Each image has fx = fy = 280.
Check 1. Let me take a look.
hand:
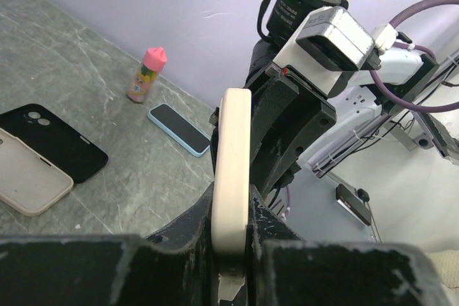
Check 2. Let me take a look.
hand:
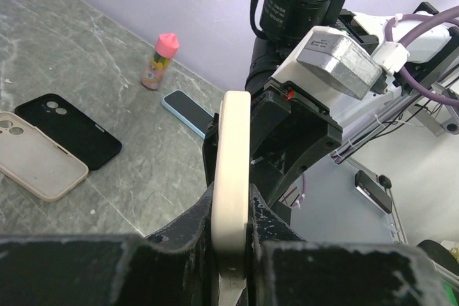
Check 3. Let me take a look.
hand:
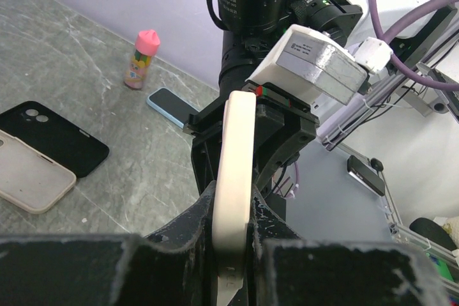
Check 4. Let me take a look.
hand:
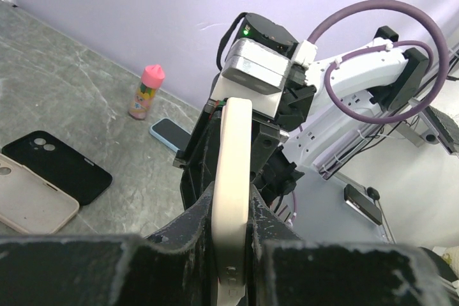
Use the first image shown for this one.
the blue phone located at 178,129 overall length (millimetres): 152
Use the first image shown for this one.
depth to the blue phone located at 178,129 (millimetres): 629
